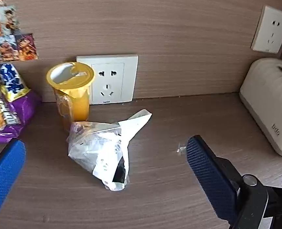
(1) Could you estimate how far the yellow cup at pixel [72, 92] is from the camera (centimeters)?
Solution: 20.1
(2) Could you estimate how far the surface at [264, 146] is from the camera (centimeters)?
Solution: 29.2
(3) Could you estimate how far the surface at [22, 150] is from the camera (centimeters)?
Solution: 10.0
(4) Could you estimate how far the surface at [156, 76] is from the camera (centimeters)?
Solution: 31.0
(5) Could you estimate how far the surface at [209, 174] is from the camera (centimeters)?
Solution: 9.4
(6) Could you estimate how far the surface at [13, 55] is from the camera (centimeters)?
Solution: 22.6
